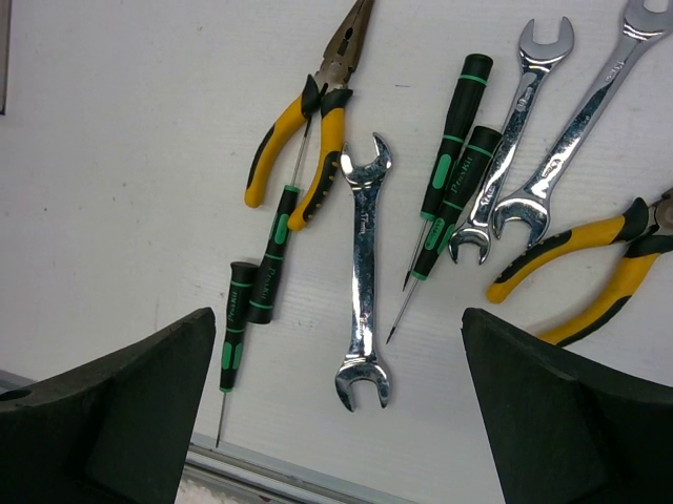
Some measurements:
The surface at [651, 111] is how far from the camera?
22.3 centimeters

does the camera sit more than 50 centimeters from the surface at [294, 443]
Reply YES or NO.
NO

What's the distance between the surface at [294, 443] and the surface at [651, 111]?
30.5 centimeters

